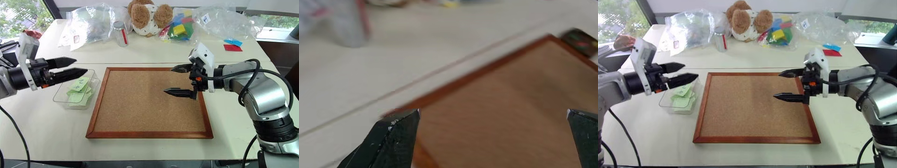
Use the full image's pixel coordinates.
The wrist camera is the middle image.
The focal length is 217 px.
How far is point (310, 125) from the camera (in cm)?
25.3
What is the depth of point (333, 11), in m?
0.279
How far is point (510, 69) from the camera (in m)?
0.374
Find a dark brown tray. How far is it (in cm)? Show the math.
Pixel: (580, 41)
Edges: (565, 32), (597, 52)
Size in pixels = sqrt((597 - 565)**2 + (52 - 32)**2) = 38 px
Physical size ~ 8.1 cm
Distance = focal length * physical size / size in pixels = 217 * 8.1 / 38 = 46.3 cm
